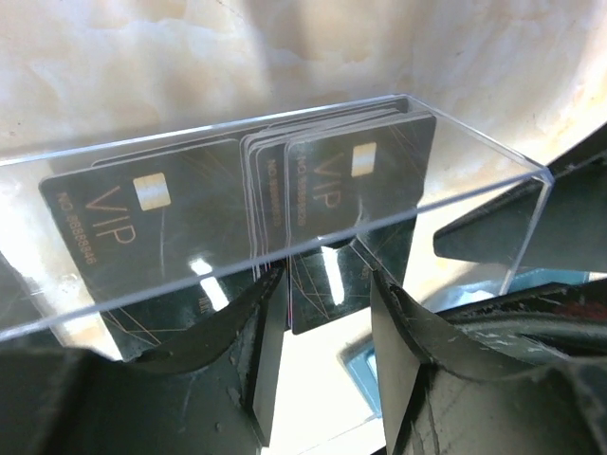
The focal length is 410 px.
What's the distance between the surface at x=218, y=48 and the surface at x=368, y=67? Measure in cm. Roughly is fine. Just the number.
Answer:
5
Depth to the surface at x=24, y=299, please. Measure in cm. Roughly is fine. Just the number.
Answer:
12
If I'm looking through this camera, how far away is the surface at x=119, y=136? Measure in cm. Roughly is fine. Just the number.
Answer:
12
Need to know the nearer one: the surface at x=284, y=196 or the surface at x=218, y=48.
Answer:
surface at x=218, y=48
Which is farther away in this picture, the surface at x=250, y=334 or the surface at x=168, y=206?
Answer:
surface at x=168, y=206
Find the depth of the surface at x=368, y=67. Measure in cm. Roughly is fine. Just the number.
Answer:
13
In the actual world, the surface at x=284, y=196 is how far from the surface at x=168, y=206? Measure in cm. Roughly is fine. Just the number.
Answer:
4
